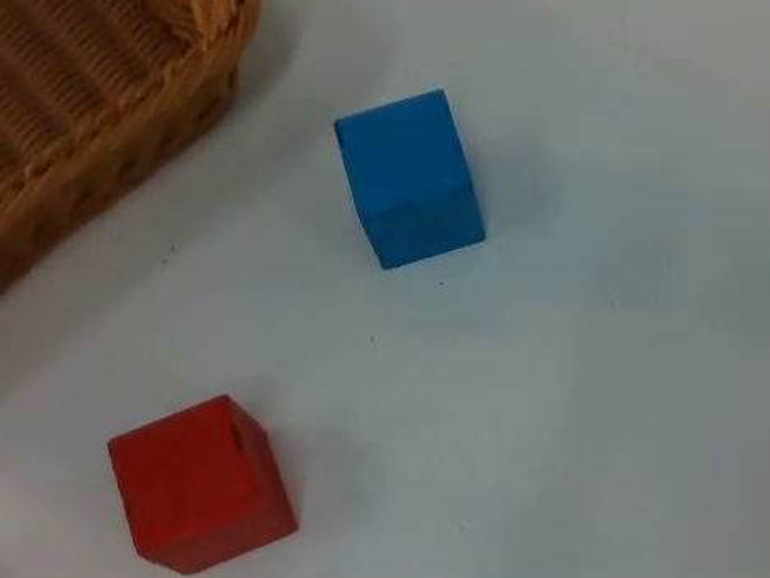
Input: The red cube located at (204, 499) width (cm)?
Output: 6.2 cm
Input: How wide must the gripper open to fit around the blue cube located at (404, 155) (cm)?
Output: 4.9 cm
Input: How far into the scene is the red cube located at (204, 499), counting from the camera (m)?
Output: 0.378 m
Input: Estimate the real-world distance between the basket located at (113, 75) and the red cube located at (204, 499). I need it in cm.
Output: 23.8 cm
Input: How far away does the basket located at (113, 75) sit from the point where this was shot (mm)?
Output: 491 mm
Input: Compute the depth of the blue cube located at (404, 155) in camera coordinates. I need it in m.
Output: 0.419 m
